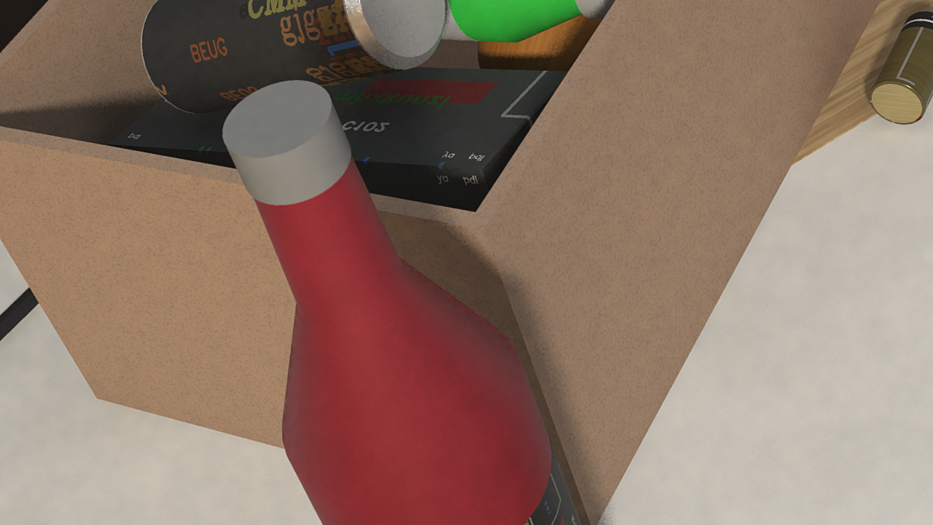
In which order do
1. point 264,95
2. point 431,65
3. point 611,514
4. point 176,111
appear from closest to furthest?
point 264,95, point 611,514, point 176,111, point 431,65

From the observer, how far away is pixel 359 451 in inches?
21.62

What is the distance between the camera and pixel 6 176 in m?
0.78

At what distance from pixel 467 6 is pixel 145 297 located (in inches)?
7.03

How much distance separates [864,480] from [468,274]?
0.19 meters

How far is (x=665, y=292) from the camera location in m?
0.78

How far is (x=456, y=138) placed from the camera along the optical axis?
73.9 centimetres

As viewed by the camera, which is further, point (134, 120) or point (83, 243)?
point (134, 120)

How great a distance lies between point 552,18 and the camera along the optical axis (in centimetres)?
77.6

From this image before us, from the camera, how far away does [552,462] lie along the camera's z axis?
59.7cm

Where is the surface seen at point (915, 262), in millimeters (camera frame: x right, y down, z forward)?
(191, 0, 818)

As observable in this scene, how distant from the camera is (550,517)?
594 millimetres

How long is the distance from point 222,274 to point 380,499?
22.0 centimetres

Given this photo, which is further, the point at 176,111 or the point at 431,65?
the point at 431,65

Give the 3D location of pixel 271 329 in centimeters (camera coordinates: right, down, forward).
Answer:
(-7.7, 2.6, 76.5)

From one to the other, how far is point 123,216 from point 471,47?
11.56 inches

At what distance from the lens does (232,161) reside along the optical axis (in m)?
0.79

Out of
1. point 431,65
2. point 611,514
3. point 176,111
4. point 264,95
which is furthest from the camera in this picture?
point 431,65

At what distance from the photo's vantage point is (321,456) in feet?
1.83

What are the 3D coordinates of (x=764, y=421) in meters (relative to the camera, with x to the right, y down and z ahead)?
(0.121, 0.064, 0.779)

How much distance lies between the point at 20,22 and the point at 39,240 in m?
1.95

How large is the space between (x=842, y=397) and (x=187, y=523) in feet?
0.92

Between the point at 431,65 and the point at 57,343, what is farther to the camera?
the point at 431,65
